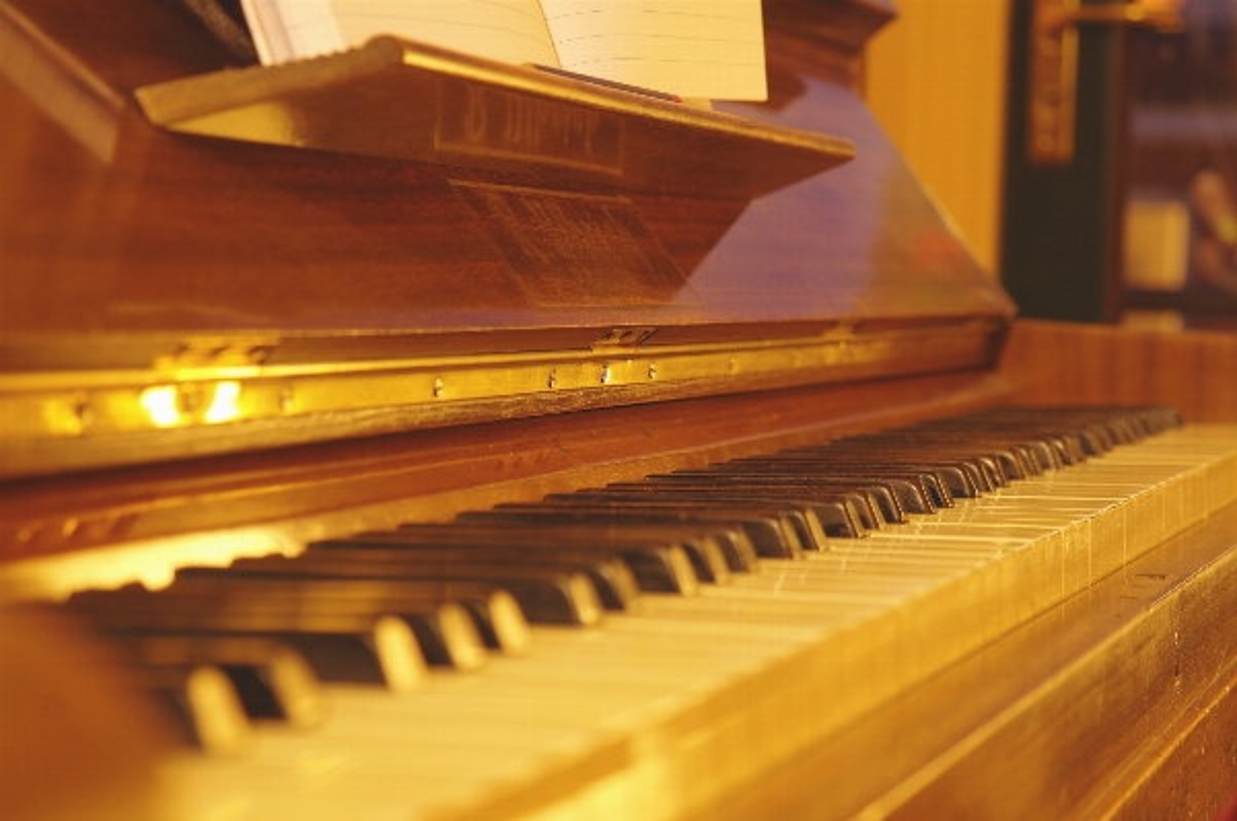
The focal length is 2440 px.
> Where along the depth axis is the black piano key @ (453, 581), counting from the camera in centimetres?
45.2
